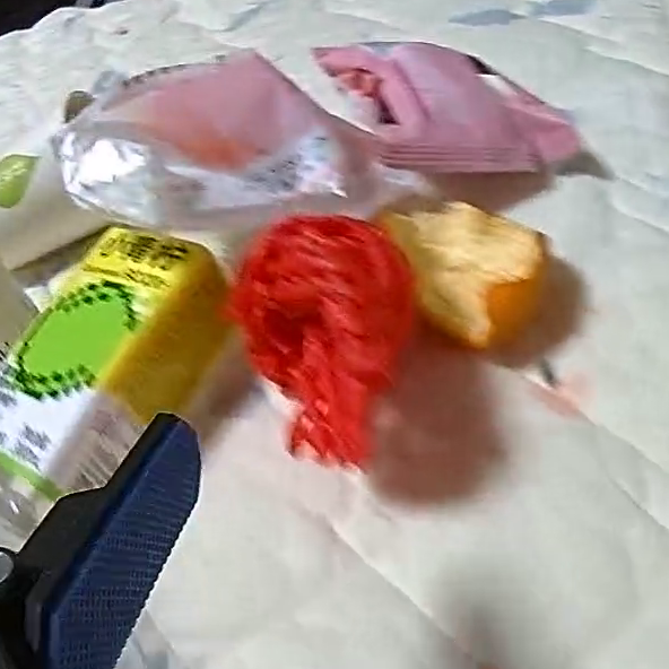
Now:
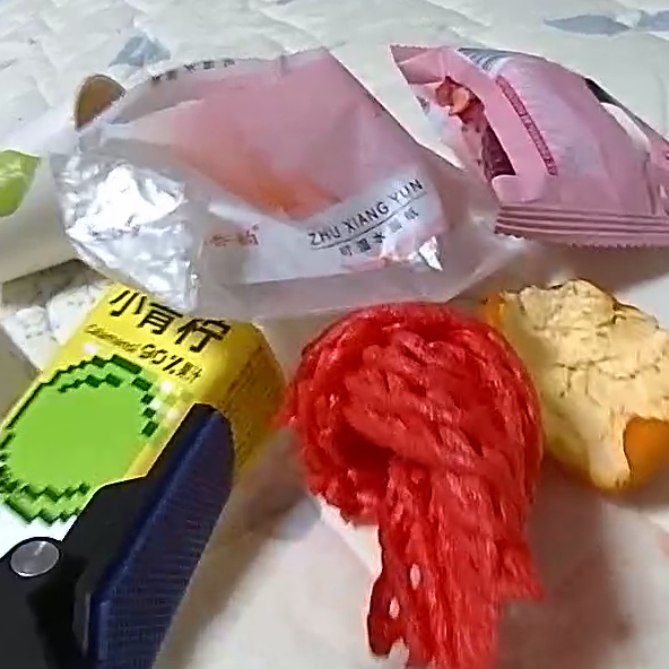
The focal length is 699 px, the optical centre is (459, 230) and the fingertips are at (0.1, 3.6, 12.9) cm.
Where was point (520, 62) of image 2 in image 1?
[410, 47]
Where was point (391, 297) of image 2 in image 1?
[303, 212]
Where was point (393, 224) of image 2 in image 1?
[306, 167]
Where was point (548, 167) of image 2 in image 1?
[424, 117]
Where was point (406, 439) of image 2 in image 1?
[314, 306]
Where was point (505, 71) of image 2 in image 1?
[398, 55]
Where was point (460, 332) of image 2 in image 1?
[352, 230]
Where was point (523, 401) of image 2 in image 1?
[405, 280]
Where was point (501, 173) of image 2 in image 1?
[385, 123]
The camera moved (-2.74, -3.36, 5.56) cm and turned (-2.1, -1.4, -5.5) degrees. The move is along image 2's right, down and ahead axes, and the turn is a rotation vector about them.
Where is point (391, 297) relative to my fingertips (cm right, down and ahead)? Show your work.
In image 1: (303, 212)
Lens distortion: small
With the camera's turn undone = (303, 212) rotated by (2.1, 1.4, 5.5) degrees = (324, 173)
Disparity in y = 173 − 297 = -124 px
Pixels from centre = 173 − 230 = -57 px
Depth = (focal length × move down − pixels from centre × move ahead) ÷ disparity = (699 × (-3.36) − (-57) × 5.56) ÷ (-124) = (-2348.64 − (-316.92)) ÷ (-124) = -2031.72 ÷ (-124) = 16.4 cm
Right of the camera = (x − centre x) × depth ÷ focal length = (391 − 459) × 16.4 ÷ 699 = -1.6 cm
Down from the camera = (y − centre y) × depth ÷ focal length = (297 − 230) × 16.4 ÷ 699 = 1.6 cm
From the fingertips = (right, down, depth) − fingertips = (-1.6, 1.6, 16.4) − (0.1, 3.6, 12.9) = (-1.7, -2.0, 3.5) cm
Would the fingertips close on that exact spot? no
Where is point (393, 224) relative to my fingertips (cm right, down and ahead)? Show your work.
In image 1: (306, 167)
Lens distortion: small
With the camera's turn undone = (306, 167) rotated by (2.1, 1.4, 5.5) degrees = (331, 128)
Disparity in y = 128 − 224 = -96 px
Pixels from centre = 128 − 230 = -102 px
Depth = (focal length × move down − pixels from centre × move ahead) ÷ disparity = (699 × (-3.36) − (-102) × 5.56) ÷ (-96) = (-2348.64 − (-567.12)) ÷ (-96) = -1781.52 ÷ (-96) = 18.6 cm
Right of the camera = (x − centre x) × depth ÷ focal length = (393 − 459) × 18.6 ÷ 699 = -1.8 cm
Down from the camera = (y − centre y) × depth ÷ focal length = (224 − 230) × 18.6 ÷ 699 = -0.2 cm
From the fingertips = (right, down, depth) − fingertips = (-1.8, -0.2, 18.6) − (0.1, 3.6, 12.9) = (-1.9, -3.8, 5.7) cm
Would the fingertips close on that exact spot? no
